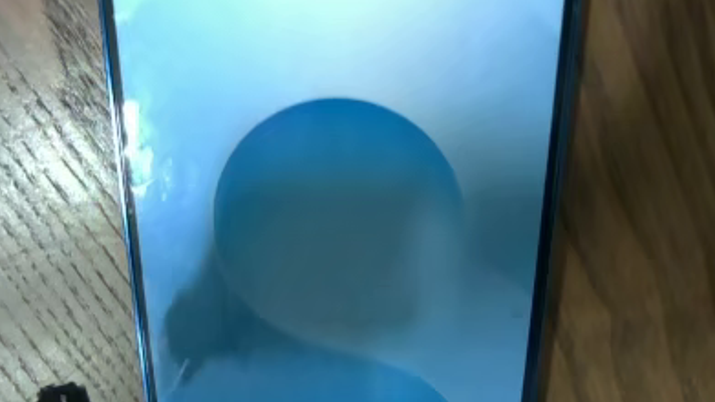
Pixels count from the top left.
1. What distance separates the spot at column 253, row 145 from the camera, in centimetres? Answer in JSON.
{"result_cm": 10.2}
2. What's the distance to the spot at column 686, row 388 from the camera position, in centimetres? Answer in JSON.
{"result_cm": 12.2}
3. The spot at column 211, row 280 is less than 6 cm from camera, true? Answer in JSON.
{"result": false}
4. how far away is the spot at column 428, row 309 from the camera in this shot
I need it in centimetres. Answer in JSON.
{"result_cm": 10.8}
5. Which would the camera see as farther away: the spot at column 661, row 390 or the spot at column 300, row 63? Answer in JSON.
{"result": "spot at column 661, row 390"}
6. Can you estimate how far the spot at column 467, row 329 is from the spot at column 686, row 388, in centimetres? Answer in JSON.
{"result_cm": 5.5}
7. Does the spot at column 467, row 329 lie beyond 5 cm of the camera? Answer in JSON.
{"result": true}
